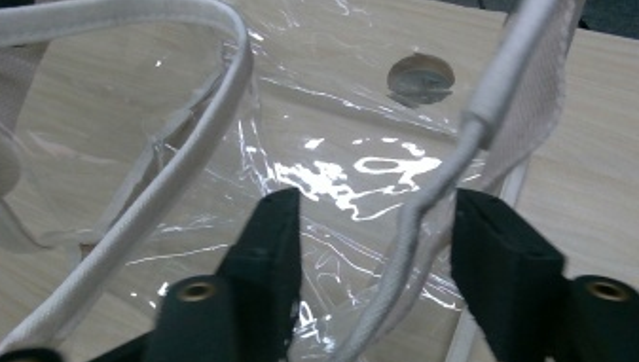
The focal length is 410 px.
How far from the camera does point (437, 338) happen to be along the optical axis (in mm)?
226

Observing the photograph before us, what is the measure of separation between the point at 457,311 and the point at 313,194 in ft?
0.387

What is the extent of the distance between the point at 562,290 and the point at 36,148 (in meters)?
0.388

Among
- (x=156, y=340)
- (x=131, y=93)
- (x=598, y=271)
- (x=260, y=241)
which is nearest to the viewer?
(x=156, y=340)

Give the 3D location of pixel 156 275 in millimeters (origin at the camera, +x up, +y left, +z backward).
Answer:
(-62, 106, -273)

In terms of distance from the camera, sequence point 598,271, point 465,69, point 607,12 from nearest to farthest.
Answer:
point 598,271, point 465,69, point 607,12

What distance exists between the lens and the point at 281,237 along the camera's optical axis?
8.0 centimetres

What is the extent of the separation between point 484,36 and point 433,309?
0.716ft

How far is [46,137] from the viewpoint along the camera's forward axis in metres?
0.348

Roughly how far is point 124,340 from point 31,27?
181 mm

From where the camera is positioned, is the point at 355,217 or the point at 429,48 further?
the point at 429,48

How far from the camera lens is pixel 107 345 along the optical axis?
0.844 feet

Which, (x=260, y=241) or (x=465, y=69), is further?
(x=465, y=69)

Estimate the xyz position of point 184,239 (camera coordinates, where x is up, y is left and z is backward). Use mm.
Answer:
(-40, 90, -281)

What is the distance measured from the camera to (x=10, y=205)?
0.320 meters

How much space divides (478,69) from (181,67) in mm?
244

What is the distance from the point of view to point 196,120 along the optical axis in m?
0.329

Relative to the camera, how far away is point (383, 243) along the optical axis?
10.11 inches

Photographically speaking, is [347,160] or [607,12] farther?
[607,12]

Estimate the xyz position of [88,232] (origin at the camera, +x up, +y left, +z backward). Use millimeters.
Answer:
(-37, 164, -298)

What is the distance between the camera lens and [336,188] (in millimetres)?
280

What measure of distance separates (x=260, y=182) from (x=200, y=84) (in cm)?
11.3

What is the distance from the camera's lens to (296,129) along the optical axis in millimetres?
308
